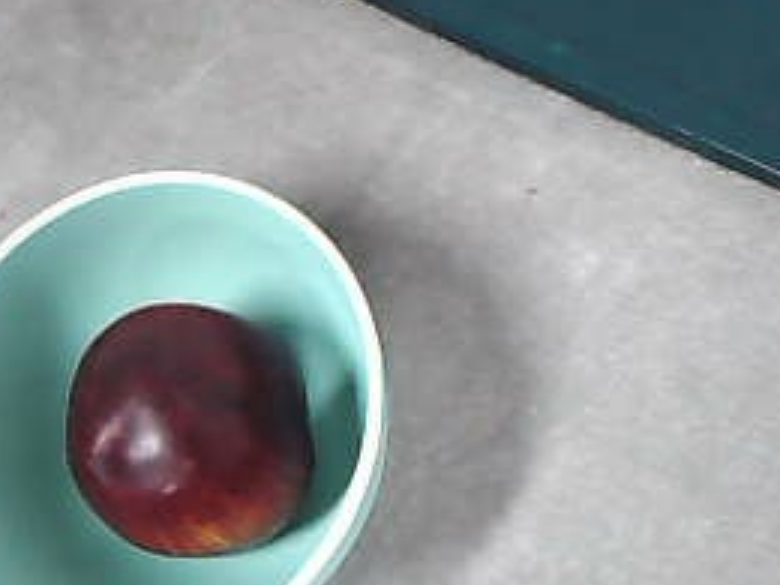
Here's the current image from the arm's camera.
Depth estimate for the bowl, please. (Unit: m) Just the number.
0.344
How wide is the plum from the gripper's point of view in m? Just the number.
0.058
